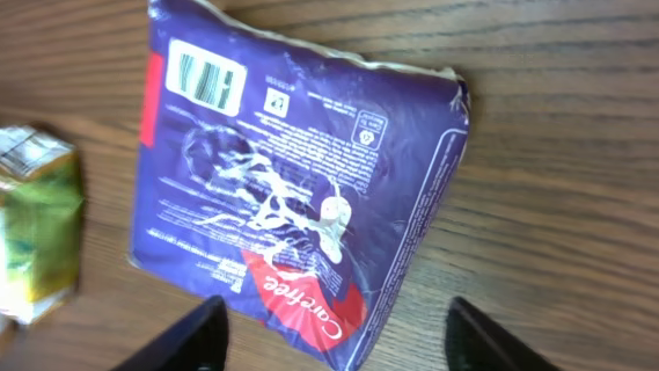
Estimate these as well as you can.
1. Estimate the distance between the camera and the point at (134,102).
a: 8.8 in
b: 4.1 in
c: 1.9 in
a
2. Guess how far the point at (350,220) is from the lens.
a: 5.3 in
b: 11.0 in
c: 2.5 in
d: 1.2 in
a
3. Depth estimate for the point at (101,50), please.
a: 8.7 in
b: 12.3 in
a
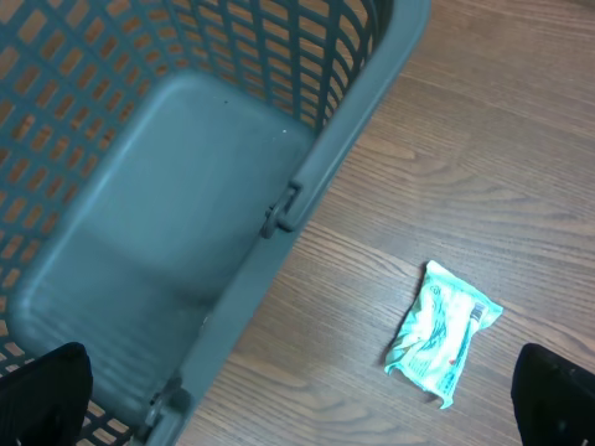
4. Estimate the distance between the camera and the point at (392,304).
a: 17.2 in
b: 9.8 in
c: 30.4 in
a
5. Guess how far the point at (82,379) is from the lens.
a: 6.8 in
b: 1.9 in
c: 3.6 in
c
6. Depth estimate for the point at (9,29), please.
a: 17.8 in
b: 11.7 in
b
